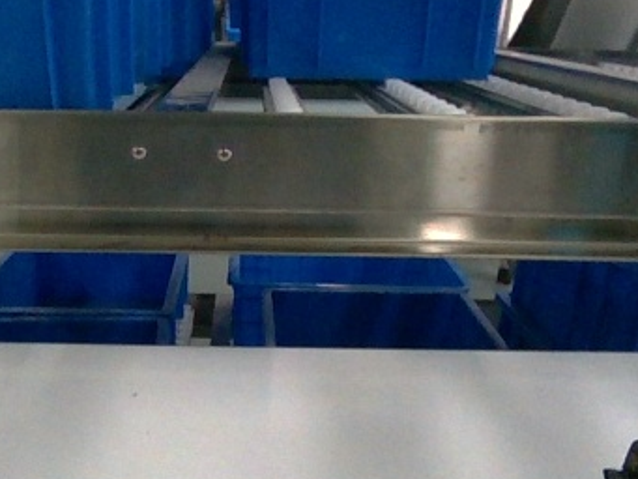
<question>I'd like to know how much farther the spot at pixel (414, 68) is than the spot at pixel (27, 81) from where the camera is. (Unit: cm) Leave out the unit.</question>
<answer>52.7</answer>
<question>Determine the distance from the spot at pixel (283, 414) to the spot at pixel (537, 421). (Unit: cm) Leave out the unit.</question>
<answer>17.8</answer>
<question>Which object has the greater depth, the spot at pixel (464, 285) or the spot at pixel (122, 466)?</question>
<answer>spot at pixel (464, 285)</answer>
